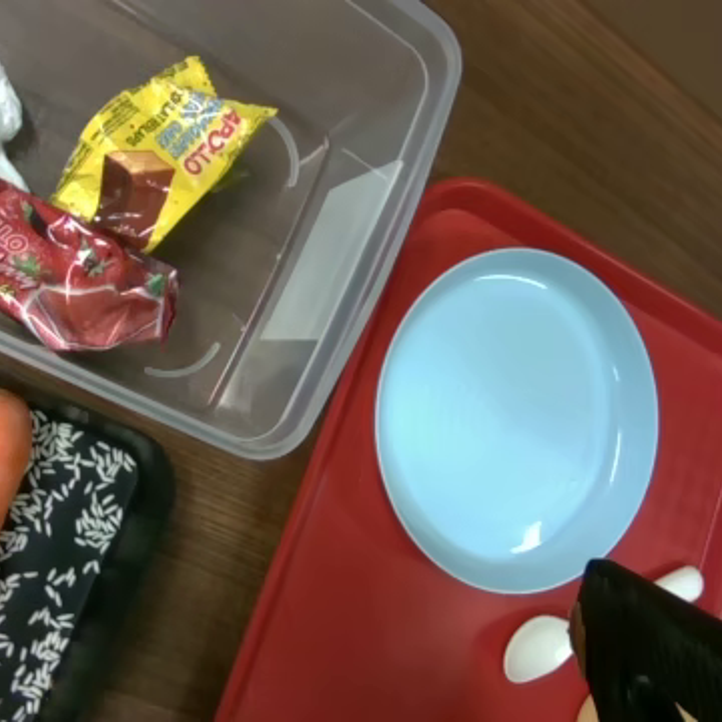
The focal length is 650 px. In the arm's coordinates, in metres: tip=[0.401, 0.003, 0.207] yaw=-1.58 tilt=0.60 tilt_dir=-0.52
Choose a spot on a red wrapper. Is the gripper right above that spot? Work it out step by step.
Red wrapper: at (79, 287)
Going straight down, the gripper lands at: (117, 460)
Offset right in the image ≈ -0.020 m
Offset up in the image ≈ 0.074 m
Image right, in the arm's axes = (cos(yaw), sin(yaw)) = (cos(-1.58), sin(-1.58)) = (-0.009, -1.000)
Image up, in the arm's axes = (-sin(yaw), cos(yaw)) = (1.000, -0.009)
Move = offset right × image right + offset up × image up = -0.020 × (-0.009, -1.000) + 0.074 × (1.000, -0.009) = (0.074, 0.019) m
Target = tip + move = (0.401, 0.003) + (0.074, 0.019) = (0.475, 0.022) m
Distance to move = √(0.074² + 0.019²) = 0.076 m
Lined up (within 0.02 m)? 0.076 ≥ 0.02, so no
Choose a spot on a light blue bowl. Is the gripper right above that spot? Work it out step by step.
Light blue bowl: at (516, 394)
Going straight down, the gripper lands at: (117, 460)
Offset right in the image ≈ 0.223 m
Offset up in the image ≈ 0.033 m
Image right, in the arm's axes = (cos(yaw), sin(yaw)) = (cos(-1.58), sin(-1.58)) = (-0.009, -1.000)
Image up, in the arm's axes = (-sin(yaw), cos(yaw)) = (1.000, -0.009)
Move = offset right × image right + offset up × image up = 0.223 × (-0.009, -1.000) + 0.033 × (1.000, -0.009) = (0.031, -0.223) m
Target = tip + move = (0.401, 0.003) + (0.031, -0.223) = (0.432, -0.220) m
Distance to move = √(0.031² + (-0.223)²) = 0.225 m
Lined up (within 0.02 m)? 0.225 ≥ 0.02, so no
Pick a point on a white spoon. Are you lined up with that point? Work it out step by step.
White spoon: at (538, 650)
Going straight down, the gripper lands at: (117, 460)
Offset right in the image ≈ 0.229 m
Offset up in the image ≈ -0.109 m
Image right, in the arm's axes = (cos(yaw), sin(yaw)) = (cos(-1.58), sin(-1.58)) = (-0.009, -1.000)
Image up, in the arm's axes = (-sin(yaw), cos(yaw)) = (1.000, -0.009)
Move = offset right × image right + offset up × image up = 0.229 × (-0.009, -1.000) + (-0.109) × (1.000, -0.009) = (-0.111, -0.228) m
Target = tip + move = (0.401, 0.003) + (-0.111, -0.228) = (0.290, -0.225) m
Distance to move = √((-0.111)² + (-0.228)²) = 0.254 m
Lined up (within 0.02 m)? 0.254 ≥ 0.02, so no
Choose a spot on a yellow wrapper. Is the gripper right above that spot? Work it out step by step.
Yellow wrapper: at (169, 133)
Going straight down, the gripper lands at: (117, 460)
Offset right in the image ≈ 0.016 m
Offset up in the image ≈ 0.142 m
Image right, in the arm's axes = (cos(yaw), sin(yaw)) = (cos(-1.58), sin(-1.58)) = (-0.009, -1.000)
Image up, in the arm's axes = (-sin(yaw), cos(yaw)) = (1.000, -0.009)
Move = offset right × image right + offset up × image up = 0.016 × (-0.009, -1.000) + 0.142 × (1.000, -0.009) = (0.142, -0.017) m
Target = tip + move = (0.401, 0.003) + (0.142, -0.017) = (0.543, -0.014) m
Distance to move = √(0.142² + (-0.017)²) = 0.143 m
Lined up (within 0.02 m)? 0.143 ≥ 0.02, so no
